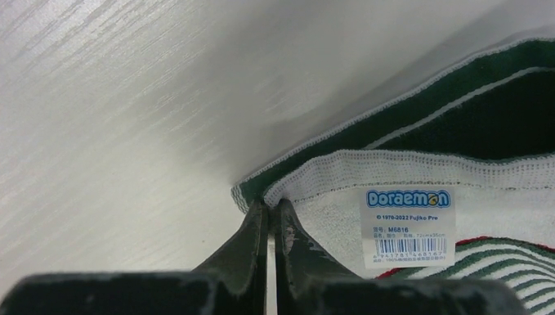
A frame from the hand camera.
Comparing how far the surface at (269,141) and the surface at (360,7) are from the camera, the nearer is the surface at (360,7).
The distance from the surface at (472,284) to the surface at (481,48) is 136 millimeters.
The 3D distance between the surface at (269,141) and the surface at (105,106) comes to 63 millimeters.
